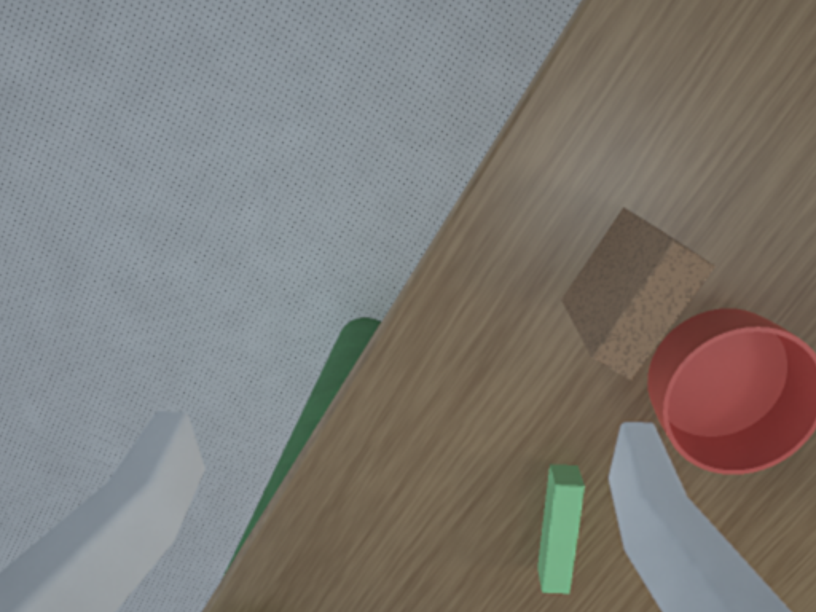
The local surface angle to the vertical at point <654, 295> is 90°.
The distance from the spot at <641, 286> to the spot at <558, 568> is 8 inches.
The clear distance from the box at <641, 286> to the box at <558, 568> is 4 inches.
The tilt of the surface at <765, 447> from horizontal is 88°.
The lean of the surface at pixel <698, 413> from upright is 90°.
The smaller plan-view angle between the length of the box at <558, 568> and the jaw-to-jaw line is 88°.
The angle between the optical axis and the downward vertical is 18°.
